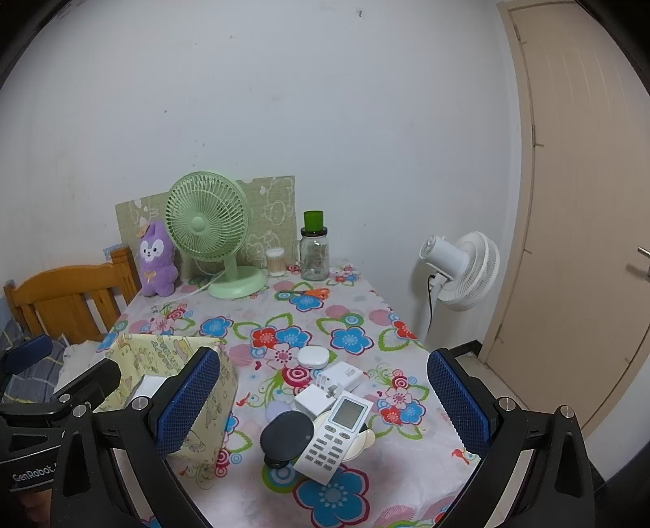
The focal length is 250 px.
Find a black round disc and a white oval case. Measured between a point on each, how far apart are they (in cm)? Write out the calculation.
Black round disc: pixel (287, 439), depth ≈ 25.5 cm
White oval case: pixel (313, 357), depth ≈ 40.0 cm
Gap across the image ≈ 6.9 cm
Depth gap = 40.0 - 25.5 = 14.5 cm
Straight-line distance = sqrt(gap across the image^2 + depth gap^2) = sqrt(6.9^2 + 14.5^2) = 16.1 cm
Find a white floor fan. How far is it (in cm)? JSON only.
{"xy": [463, 270], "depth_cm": 73.5}
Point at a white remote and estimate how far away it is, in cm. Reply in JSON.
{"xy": [335, 433], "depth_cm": 25.2}
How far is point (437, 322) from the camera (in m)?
1.139
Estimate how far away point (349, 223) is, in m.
0.800
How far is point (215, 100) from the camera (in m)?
0.537
